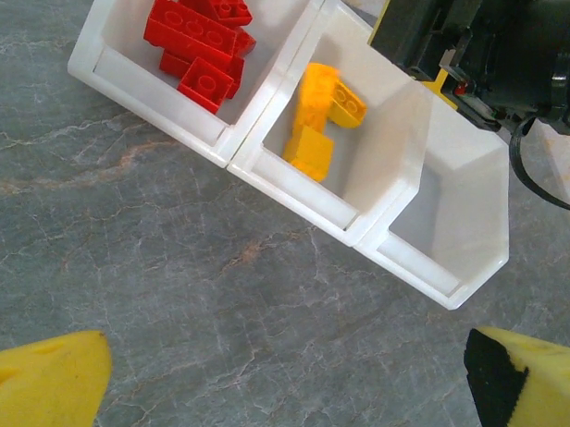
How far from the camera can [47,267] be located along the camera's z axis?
0.213 m

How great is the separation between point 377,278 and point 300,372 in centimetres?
11.7

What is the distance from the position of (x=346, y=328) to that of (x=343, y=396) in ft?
0.167

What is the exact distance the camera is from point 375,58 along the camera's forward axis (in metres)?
0.343

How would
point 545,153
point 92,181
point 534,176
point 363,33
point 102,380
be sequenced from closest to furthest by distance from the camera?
1. point 102,380
2. point 92,181
3. point 363,33
4. point 534,176
5. point 545,153

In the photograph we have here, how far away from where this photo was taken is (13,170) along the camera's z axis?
0.727 feet

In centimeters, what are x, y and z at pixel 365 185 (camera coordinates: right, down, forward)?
(6.9, -2.4, 31.5)

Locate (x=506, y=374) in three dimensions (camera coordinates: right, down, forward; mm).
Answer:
(47, 34, 77)

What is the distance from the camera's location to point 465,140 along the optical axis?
38.6cm

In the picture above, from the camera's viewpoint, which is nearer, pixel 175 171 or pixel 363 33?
pixel 175 171

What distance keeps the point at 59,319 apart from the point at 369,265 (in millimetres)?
246

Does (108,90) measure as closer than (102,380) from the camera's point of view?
No

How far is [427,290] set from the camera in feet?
1.050

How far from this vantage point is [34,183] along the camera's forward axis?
0.738 ft

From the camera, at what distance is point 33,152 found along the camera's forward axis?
0.756ft

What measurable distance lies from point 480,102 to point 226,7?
0.679 ft

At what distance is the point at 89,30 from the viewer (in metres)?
0.223

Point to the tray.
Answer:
[424,278]
